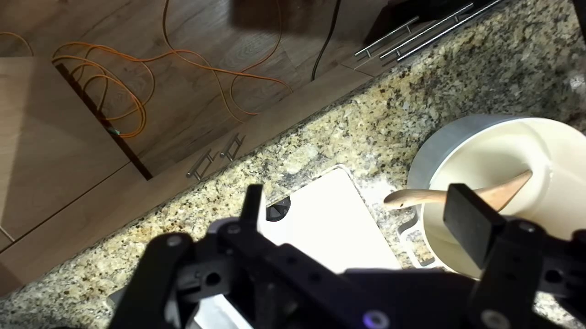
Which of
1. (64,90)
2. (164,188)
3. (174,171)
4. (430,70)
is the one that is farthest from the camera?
(64,90)

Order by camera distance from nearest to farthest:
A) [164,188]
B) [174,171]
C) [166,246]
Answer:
[166,246]
[164,188]
[174,171]

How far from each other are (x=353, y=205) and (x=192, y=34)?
104.1cm

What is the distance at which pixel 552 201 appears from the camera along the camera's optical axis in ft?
1.735

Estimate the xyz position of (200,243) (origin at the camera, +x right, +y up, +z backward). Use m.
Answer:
(-0.033, -0.027, -0.116)

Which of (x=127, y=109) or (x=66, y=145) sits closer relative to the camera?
(x=66, y=145)

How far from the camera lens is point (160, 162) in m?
1.459

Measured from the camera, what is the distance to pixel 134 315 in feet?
0.258

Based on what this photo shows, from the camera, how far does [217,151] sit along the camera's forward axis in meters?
0.839

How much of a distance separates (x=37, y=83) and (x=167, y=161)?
0.520 m

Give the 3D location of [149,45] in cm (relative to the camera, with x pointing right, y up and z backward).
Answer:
(-56.7, 47.0, -131.3)

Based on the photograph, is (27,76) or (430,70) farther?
(27,76)

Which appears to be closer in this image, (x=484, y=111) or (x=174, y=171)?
(x=484, y=111)

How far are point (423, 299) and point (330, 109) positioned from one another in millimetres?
456

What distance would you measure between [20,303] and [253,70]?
3.330 feet

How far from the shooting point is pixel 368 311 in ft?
0.234

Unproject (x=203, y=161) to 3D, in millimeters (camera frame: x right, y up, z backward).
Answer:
(-230, 10, -840)

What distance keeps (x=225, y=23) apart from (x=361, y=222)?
1016mm

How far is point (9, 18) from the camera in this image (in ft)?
4.199

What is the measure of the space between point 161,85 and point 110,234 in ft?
2.968

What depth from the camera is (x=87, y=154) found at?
1.158 meters

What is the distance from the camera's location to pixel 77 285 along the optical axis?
62.7 cm

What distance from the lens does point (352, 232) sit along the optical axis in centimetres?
61.5
